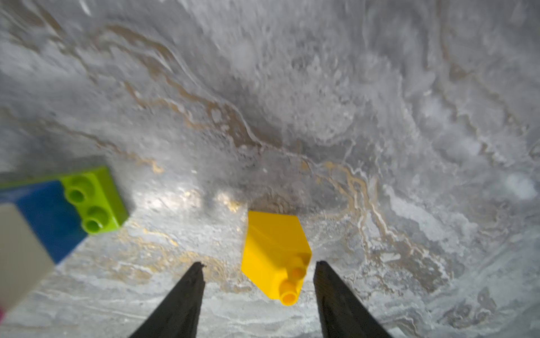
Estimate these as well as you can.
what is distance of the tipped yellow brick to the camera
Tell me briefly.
I'd say 9 cm.
